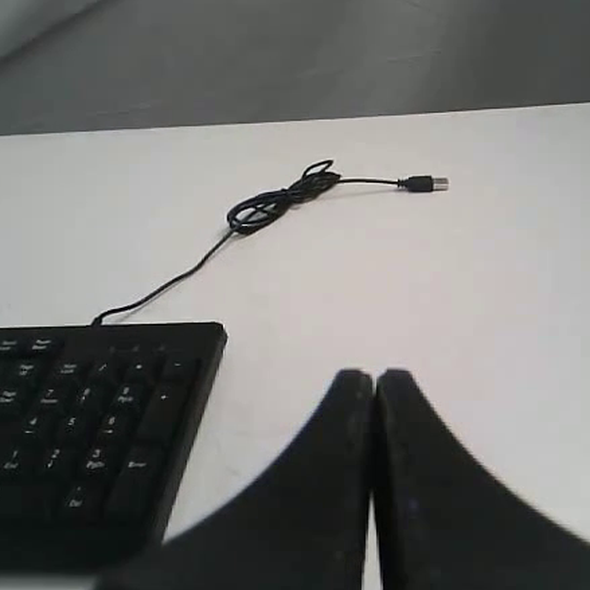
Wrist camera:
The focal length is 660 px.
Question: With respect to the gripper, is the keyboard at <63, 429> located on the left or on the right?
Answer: left

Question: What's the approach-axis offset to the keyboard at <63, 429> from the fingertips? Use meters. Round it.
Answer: 0.15 meters

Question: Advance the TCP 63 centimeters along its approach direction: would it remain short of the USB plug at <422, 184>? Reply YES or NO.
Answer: NO

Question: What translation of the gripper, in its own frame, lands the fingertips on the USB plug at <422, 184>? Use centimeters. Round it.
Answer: right by 5 centimeters, down by 4 centimeters, forward by 39 centimeters

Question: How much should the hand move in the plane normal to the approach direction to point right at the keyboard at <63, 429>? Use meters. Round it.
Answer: left by 0.13 meters, down by 0.10 meters

